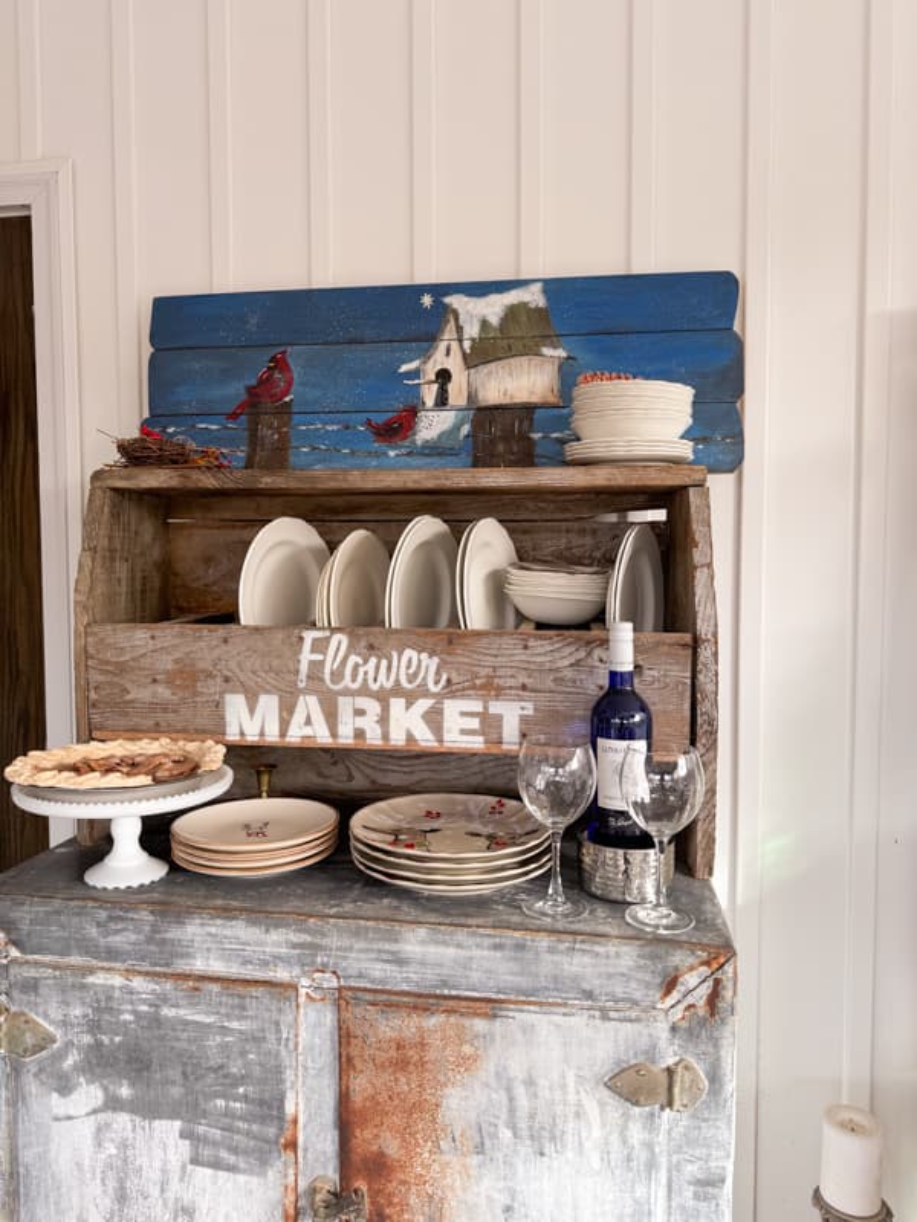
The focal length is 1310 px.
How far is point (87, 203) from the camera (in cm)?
201.8
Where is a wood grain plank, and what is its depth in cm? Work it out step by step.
Position in the image: (404, 481)
Edges: (92, 481), (702, 477)
Span in pixels = sqrt((702 - 92)^2 + (481 - 477)^2) = 610 px
Physical span ≈ 78.7 cm
Distance from the camera = focal length * physical span / span in pixels = 1310 * 78.7 / 610 = 169.0 cm
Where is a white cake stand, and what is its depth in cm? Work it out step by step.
Position in the image: (124, 819)
Edges: (17, 805), (225, 792)
Span in pixels = sqrt((225 - 17)^2 + (805 - 792)^2) = 208 px
Physical span ≈ 25.2 cm
Distance from the camera = focal length * physical span / span in pixels = 1310 * 25.2 / 208 = 158.7 cm
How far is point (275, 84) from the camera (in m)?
1.956
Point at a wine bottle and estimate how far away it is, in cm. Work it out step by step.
Position in the image: (615, 740)
Edges: (612, 846), (624, 620)
Span in pixels = sqrt((624 - 612)^2 + (846 - 620)^2) = 226 px
Physical span ≈ 28.0 cm
Distance from the camera = focal length * physical span / span in pixels = 1310 * 28.0 / 226 = 162.3 cm
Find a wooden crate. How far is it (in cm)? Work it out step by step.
Position in the image: (304, 714)
Edges: (75, 617), (712, 636)
Span in pixels = sqrt((712 - 75)^2 + (636 - 617)^2) = 637 px
Physical span ≈ 84.3 cm
Distance from the camera = focal length * physical span / span in pixels = 1310 * 84.3 / 637 = 173.4 cm
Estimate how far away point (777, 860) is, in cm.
189.1
